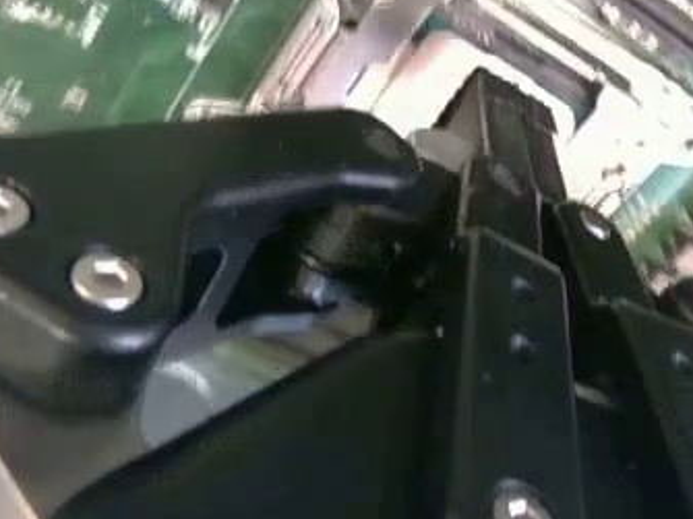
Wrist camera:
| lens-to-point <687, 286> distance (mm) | 119 |
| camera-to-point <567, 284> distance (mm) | 112 |
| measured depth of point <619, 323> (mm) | 97 |
